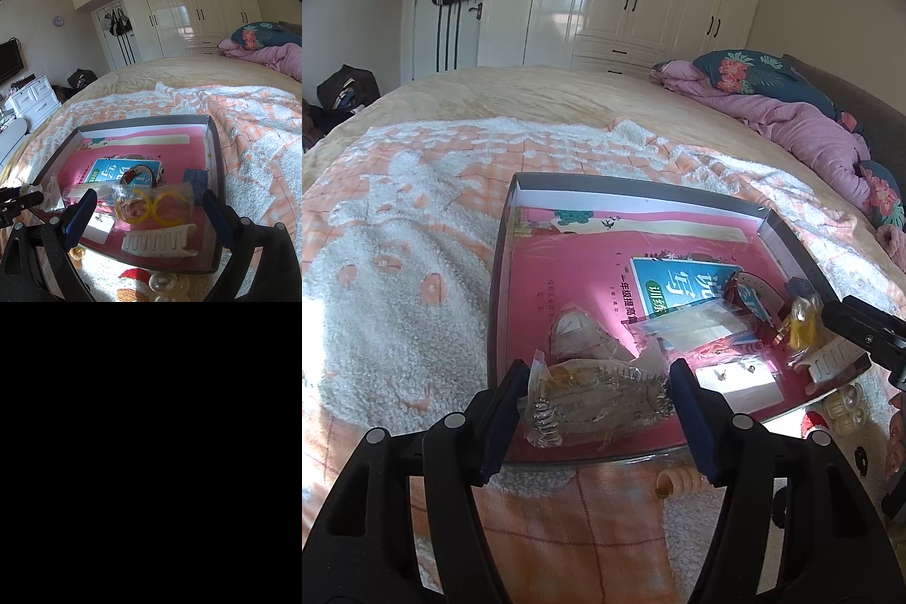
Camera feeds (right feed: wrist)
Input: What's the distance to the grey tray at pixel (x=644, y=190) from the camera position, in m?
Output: approx. 0.266 metres
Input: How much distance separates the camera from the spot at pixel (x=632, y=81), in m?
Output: approx. 1.122 metres
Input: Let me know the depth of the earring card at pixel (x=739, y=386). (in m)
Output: approx. 0.173 metres
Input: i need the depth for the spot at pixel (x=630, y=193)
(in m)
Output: approx. 0.265 metres
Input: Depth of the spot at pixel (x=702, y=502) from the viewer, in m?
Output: approx. 0.128 metres
